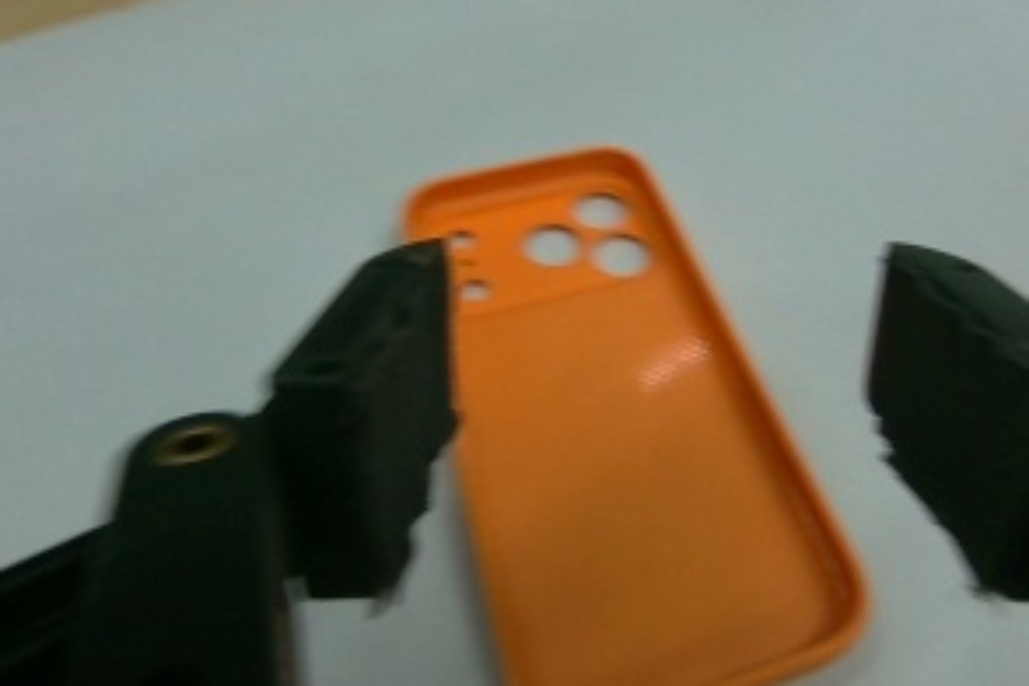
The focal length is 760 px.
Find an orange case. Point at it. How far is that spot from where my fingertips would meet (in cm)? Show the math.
Where the fingertips would meet: at (660, 324), depth ≈ 11.4 cm
Orange case: at (673, 579), depth ≈ 16.3 cm
Forward = object depth − fingertip depth = 16.3 − 11.4 = 4.9 cm
Right of the fingertips ≈ 0.7 cm
Down from the fingertips ≈ 5.8 cm
Total distance = √(forward² + right² + down²) = √(4.9² + 0.7² + 5.8²) = 7.6 cm
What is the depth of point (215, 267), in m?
0.22
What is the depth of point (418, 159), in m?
0.25
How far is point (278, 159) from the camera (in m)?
0.25
